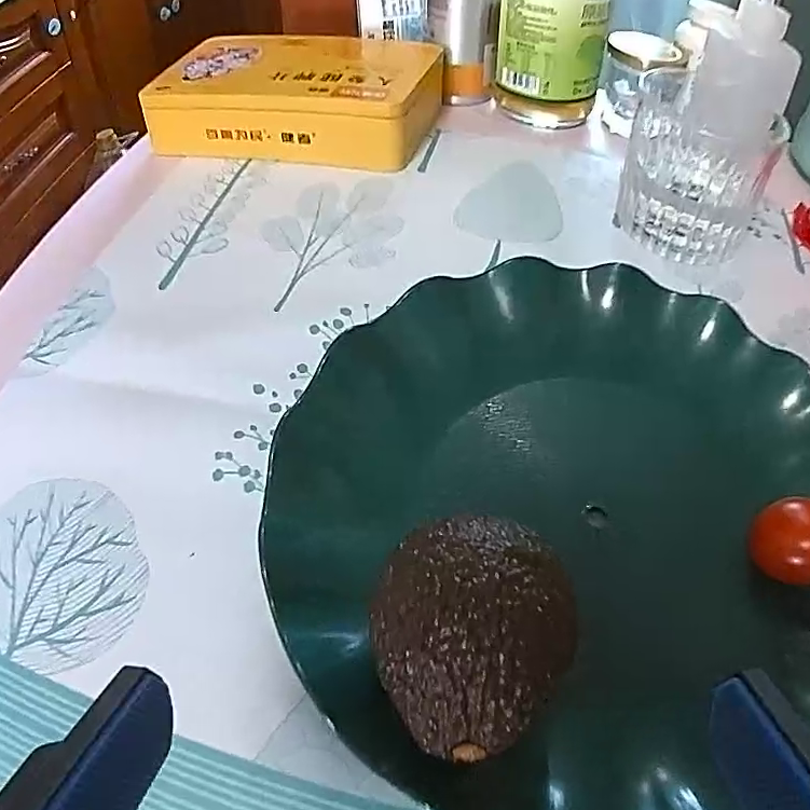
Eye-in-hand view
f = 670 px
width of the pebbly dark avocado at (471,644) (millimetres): 58
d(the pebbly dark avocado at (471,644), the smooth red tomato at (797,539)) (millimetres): 134
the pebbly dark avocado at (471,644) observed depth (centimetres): 16.6
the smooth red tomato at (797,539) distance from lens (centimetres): 21.5
